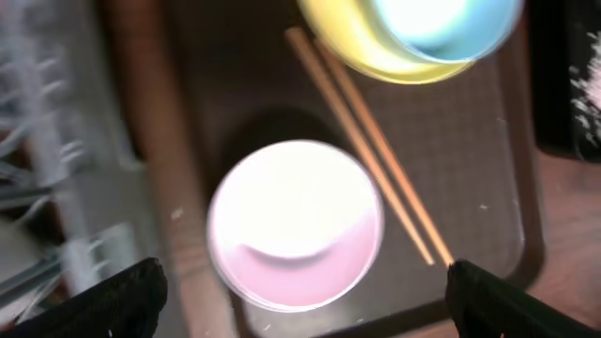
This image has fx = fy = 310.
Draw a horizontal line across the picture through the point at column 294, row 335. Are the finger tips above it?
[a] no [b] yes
[b] yes
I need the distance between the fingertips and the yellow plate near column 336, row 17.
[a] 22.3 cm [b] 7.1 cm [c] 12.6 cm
[a] 22.3 cm
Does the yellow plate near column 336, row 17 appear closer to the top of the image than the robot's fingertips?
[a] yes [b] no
[a] yes
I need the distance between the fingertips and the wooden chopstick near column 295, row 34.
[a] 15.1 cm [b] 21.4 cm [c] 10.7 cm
[b] 21.4 cm
